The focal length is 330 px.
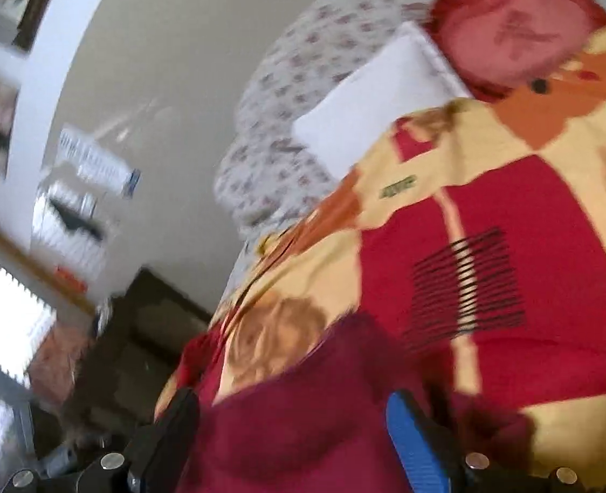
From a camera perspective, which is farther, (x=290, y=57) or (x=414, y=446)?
(x=290, y=57)

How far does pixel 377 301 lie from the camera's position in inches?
14.33

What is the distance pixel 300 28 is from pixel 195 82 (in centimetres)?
55.0

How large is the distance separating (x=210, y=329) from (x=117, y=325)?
1157 mm

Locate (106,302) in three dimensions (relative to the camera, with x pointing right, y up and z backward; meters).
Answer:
(-1.283, -0.317, -1.885)

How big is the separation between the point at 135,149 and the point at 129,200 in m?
0.309

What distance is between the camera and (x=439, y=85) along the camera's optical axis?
1.992 feet

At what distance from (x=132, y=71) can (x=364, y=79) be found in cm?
99.6

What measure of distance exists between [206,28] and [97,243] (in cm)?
144.5

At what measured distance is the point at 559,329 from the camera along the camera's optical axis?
0.147m

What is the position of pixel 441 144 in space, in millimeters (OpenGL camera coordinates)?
(178, 137, -394)

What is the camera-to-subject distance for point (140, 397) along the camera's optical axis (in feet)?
7.019

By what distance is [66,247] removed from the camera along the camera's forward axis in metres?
1.871

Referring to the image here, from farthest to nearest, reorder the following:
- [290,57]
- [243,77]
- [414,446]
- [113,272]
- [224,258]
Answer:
1. [113,272]
2. [224,258]
3. [243,77]
4. [290,57]
5. [414,446]

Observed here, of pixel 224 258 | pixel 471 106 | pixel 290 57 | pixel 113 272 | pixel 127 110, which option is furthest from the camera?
pixel 113 272

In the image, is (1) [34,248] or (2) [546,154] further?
(1) [34,248]

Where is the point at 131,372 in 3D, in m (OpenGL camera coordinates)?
(-1.328, -0.928, -2.181)

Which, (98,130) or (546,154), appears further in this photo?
(98,130)

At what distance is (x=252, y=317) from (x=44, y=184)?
6.201ft

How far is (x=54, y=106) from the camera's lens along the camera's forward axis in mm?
1227

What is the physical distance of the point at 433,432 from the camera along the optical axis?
0.268 ft

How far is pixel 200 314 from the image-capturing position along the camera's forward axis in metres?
1.993

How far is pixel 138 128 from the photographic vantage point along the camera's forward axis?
50.81 inches
